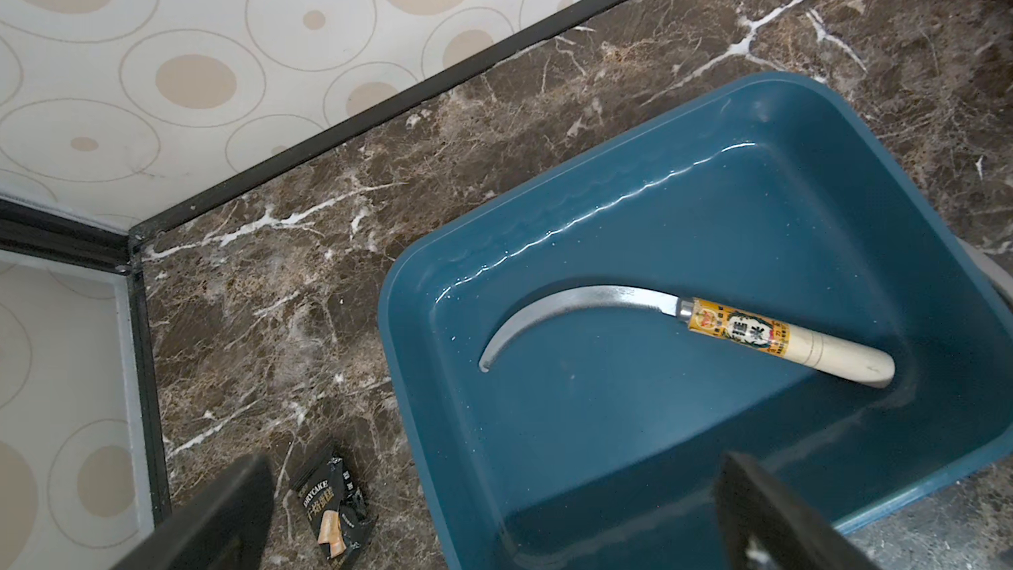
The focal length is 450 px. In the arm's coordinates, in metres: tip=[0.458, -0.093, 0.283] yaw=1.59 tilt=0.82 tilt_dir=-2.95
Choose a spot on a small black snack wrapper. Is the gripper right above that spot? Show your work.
Small black snack wrapper: pixel (334, 510)
Going straight down, the gripper lands at: (560, 412)
Error right in the image ≈ -0.170 m
Error up in the image ≈ -0.064 m
Image right, in the arm's axes = (cos(yaw), sin(yaw)) = (cos(1.59), sin(1.59)) = (-0.019, 1.000)
Image up, in the arm's axes = (-sin(yaw), cos(yaw)) = (-1.000, -0.019)
Move = error right · image right + error up · image up = -0.170 · (-0.019, 1.000) + (-0.064) · (-1.000, -0.019) = (0.067, -0.169) m
Target = tip + move = (0.458, -0.093) + (0.067, -0.169) = (0.525, -0.262) m
Length of the move = √(0.067² + (-0.169)²) = 0.182 m
Lined up (within 0.02 m)? 0.182 ≥ 0.02, so no
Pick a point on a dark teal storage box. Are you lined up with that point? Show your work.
Dark teal storage box: pixel (727, 210)
Going straight down, the gripper lands at: (560, 412)
Error right in the image ≈ 0.139 m
Error up in the image ≈ 0.139 m
Image right, in the arm's axes = (cos(yaw), sin(yaw)) = (cos(1.59), sin(1.59)) = (-0.019, 1.000)
Image up, in the arm's axes = (-sin(yaw), cos(yaw)) = (-1.000, -0.019)
Move = error right · image right + error up · image up = 0.139 · (-0.019, 1.000) + 0.139 · (-1.000, -0.019) = (-0.142, 0.136) m
Target = tip + move = (0.458, -0.093) + (-0.142, 0.136) = (0.316, 0.043) m
Length of the move = √((-0.142)² + 0.136²) = 0.197 m
Lined up (within 0.02 m)? 0.197 ≥ 0.02, so no
